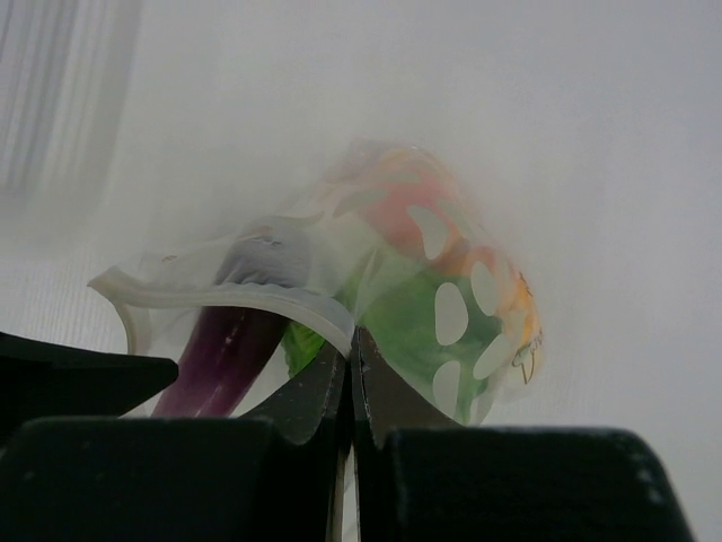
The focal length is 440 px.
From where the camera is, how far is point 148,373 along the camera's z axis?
0.627ft

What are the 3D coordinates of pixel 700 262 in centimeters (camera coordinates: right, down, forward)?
(30.7, -1.1, 39.5)

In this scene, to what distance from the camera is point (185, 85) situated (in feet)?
1.149

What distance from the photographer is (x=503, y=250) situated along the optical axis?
37.0 centimetres

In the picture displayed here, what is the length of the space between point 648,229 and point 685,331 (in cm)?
9.5

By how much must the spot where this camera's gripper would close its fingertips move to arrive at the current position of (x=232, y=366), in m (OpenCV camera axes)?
(-0.062, 0.027, 0.077)

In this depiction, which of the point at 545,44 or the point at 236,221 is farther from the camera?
the point at 545,44

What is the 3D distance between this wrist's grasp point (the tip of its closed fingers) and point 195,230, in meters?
0.234

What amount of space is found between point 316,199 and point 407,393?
0.903 ft

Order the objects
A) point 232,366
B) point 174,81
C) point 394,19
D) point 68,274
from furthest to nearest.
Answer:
point 394,19, point 174,81, point 68,274, point 232,366

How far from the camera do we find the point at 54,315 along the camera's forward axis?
0.322 m

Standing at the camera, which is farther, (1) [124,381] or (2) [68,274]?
(2) [68,274]

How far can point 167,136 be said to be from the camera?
344 millimetres

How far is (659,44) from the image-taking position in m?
0.412

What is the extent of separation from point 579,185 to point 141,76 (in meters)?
0.376

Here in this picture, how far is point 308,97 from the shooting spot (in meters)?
0.362

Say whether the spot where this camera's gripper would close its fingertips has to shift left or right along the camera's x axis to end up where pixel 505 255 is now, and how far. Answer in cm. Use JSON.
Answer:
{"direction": "right", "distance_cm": 12.4}

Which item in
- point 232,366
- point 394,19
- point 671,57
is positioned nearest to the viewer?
point 232,366

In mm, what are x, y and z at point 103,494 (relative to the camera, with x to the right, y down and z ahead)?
(-18, 15, 30)

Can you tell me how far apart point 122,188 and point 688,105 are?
504 mm

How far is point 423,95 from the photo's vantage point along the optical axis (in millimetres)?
375

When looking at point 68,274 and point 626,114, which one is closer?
point 68,274

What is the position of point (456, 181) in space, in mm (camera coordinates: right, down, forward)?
(80, -79, 371)

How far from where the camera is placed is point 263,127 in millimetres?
355

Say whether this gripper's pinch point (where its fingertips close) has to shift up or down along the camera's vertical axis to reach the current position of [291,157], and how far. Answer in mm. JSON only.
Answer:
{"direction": "up", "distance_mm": 114}

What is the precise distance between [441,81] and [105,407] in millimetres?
344

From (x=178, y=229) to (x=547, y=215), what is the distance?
30.4 cm
